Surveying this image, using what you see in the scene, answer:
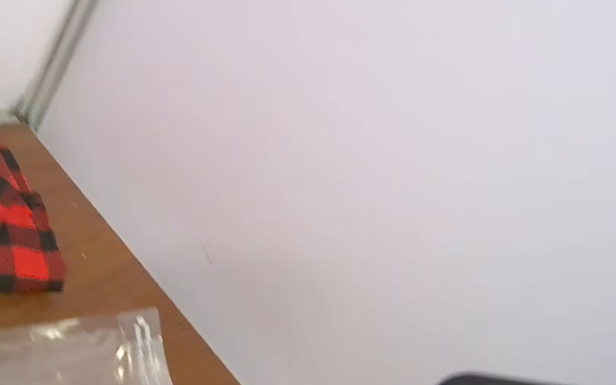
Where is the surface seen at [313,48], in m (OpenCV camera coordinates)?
(0.000, -0.140, 0.575)

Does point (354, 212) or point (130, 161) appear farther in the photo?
point (130, 161)

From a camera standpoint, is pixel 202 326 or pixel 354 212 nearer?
pixel 354 212

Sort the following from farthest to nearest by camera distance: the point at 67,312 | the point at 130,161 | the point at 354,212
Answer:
the point at 130,161
the point at 354,212
the point at 67,312

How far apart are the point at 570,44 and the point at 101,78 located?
49.9 cm

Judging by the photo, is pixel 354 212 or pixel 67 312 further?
pixel 354 212

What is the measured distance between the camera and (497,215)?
561 millimetres

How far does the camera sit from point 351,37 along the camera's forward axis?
56.2cm

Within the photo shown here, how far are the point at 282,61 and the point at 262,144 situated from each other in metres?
0.09

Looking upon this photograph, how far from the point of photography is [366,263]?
61.0 cm

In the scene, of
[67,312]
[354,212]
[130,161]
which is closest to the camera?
[67,312]

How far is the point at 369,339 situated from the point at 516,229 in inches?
7.21

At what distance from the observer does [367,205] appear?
59.6 cm

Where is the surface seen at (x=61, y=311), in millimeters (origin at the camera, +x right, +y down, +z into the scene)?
(-265, 123, 515)

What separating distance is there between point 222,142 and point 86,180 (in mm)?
230

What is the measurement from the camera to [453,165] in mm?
563

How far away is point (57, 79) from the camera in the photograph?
68.1cm

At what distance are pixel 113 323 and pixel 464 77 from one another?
16.28 inches

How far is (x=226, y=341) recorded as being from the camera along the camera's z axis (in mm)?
685

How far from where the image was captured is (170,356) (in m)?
0.59

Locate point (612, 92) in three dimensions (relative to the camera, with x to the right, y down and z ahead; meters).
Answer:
(0.229, -0.075, 0.513)

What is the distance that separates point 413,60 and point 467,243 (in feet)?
0.57

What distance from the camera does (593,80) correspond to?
51.4 cm
